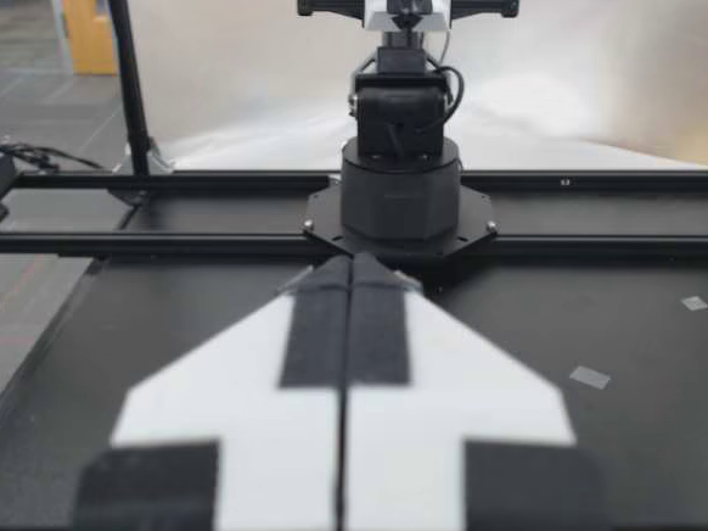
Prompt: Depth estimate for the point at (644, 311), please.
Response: The point at (644, 311) sits about 0.715 m away.

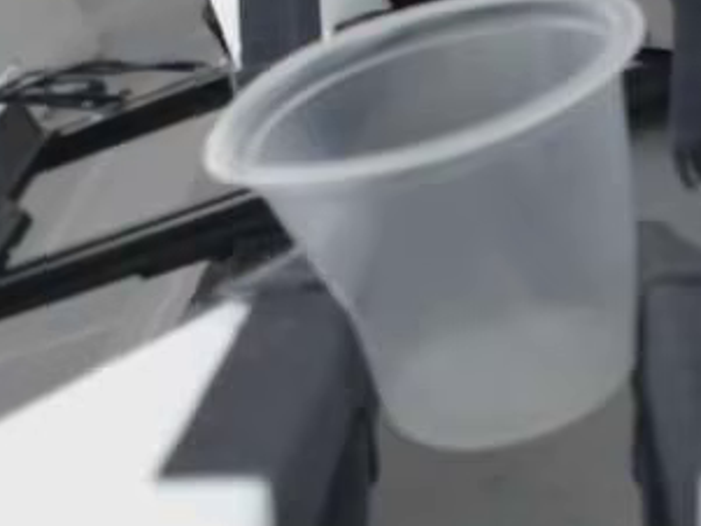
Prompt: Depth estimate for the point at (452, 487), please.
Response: The point at (452, 487) sits about 0.476 m away.

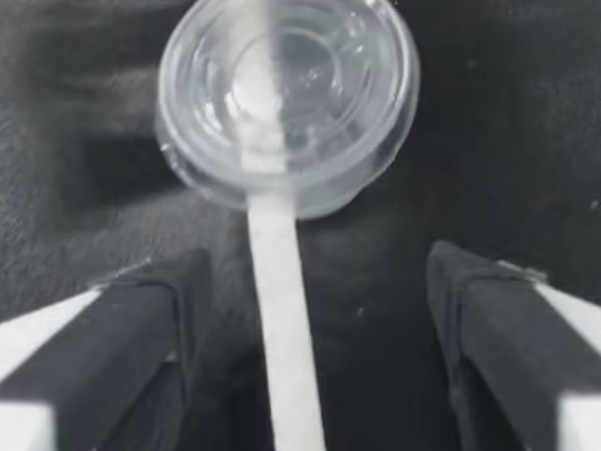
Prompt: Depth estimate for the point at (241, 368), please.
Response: The point at (241, 368) sits about 0.172 m away.

